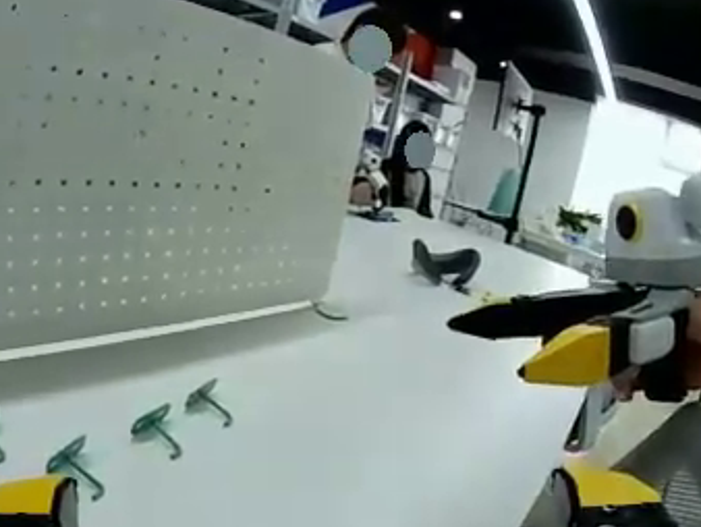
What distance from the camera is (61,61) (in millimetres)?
290

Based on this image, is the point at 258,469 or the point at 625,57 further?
the point at 625,57

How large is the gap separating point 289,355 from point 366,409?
123 mm

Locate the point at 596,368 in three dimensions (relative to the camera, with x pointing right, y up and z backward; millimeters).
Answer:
(123, -50, -189)

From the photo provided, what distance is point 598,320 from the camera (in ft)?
0.668

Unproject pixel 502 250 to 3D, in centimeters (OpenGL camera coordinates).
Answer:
(64.1, 5.8, -176.5)

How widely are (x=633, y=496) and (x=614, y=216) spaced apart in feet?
0.761

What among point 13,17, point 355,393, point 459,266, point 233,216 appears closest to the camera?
point 13,17

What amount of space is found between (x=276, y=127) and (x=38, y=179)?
0.288m

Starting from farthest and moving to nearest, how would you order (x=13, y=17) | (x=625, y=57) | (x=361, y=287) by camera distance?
(x=625, y=57) → (x=361, y=287) → (x=13, y=17)

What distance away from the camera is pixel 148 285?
1.465 ft

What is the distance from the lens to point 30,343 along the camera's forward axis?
1.143ft

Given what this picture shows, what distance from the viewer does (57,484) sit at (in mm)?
82

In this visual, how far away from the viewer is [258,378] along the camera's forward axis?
17.68 inches

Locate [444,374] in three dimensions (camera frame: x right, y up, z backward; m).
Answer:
(0.128, -0.147, -0.567)

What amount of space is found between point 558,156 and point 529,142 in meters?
3.625

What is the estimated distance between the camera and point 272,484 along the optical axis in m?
0.306

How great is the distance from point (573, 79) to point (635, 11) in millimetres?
2199

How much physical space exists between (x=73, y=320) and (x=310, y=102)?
1.269 ft

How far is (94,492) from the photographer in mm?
237

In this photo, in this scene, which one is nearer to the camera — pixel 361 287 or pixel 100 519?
pixel 100 519

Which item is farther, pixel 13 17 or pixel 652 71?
pixel 652 71

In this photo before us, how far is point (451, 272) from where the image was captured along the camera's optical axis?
1038mm
